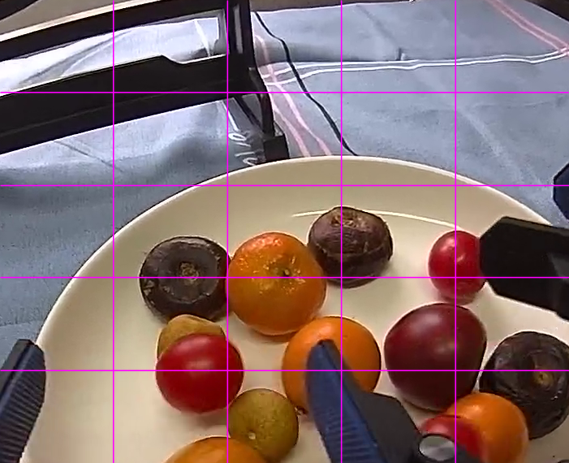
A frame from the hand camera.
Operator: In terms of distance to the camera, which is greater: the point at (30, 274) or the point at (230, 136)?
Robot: point at (230, 136)
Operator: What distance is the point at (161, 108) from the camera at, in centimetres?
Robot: 33.4
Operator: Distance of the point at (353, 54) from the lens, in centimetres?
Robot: 45.9
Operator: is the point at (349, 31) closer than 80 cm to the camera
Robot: yes
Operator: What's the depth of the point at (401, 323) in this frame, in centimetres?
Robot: 18.6
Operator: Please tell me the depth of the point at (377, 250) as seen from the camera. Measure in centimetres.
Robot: 23.2
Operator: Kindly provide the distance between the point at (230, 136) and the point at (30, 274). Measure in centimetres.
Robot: 17.4
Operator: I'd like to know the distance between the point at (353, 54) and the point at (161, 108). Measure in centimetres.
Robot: 21.6
